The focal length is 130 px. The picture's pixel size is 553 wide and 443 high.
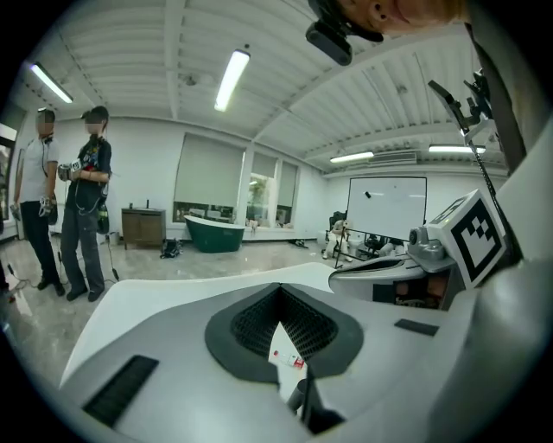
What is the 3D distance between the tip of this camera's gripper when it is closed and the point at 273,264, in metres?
2.405

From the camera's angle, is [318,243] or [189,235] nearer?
[189,235]

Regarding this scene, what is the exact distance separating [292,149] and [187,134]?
9.082ft

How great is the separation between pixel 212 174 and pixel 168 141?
1265 millimetres

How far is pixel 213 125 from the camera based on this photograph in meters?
2.341

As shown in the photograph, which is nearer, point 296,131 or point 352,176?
point 296,131

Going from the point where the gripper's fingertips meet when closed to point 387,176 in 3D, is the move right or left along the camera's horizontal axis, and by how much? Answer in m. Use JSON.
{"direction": "right", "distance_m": 1.584}

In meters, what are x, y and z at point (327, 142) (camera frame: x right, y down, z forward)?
(1.241, -1.958, 2.909)

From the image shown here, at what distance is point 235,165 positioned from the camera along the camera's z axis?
3.113 metres

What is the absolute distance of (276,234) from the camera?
154.68 inches

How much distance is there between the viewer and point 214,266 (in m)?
1.878

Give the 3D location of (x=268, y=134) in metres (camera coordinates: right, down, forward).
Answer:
(-0.263, -2.148, 2.948)

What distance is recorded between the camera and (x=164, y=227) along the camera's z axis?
209.3 centimetres

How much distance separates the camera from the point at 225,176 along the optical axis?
3.017m

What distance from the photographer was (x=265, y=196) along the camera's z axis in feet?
12.254

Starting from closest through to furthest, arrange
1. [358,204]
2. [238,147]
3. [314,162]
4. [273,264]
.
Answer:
[358,204]
[273,264]
[238,147]
[314,162]

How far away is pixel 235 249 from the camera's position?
8.852 feet

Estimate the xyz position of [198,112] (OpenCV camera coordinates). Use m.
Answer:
(-1.673, -2.226, 2.010)

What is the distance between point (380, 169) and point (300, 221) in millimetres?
2963

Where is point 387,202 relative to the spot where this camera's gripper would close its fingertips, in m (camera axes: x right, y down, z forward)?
(1.553, -0.296, 1.443)

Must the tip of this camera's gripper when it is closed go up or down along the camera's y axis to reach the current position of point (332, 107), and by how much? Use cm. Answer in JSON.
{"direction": "up", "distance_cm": 196.8}

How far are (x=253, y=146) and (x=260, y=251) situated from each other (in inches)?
106.58

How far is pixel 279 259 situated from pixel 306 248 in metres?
1.267

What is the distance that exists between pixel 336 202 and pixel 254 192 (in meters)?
3.031

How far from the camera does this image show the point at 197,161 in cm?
257.3

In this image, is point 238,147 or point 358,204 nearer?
point 358,204

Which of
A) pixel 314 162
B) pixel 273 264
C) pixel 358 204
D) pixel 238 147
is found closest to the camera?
pixel 358 204
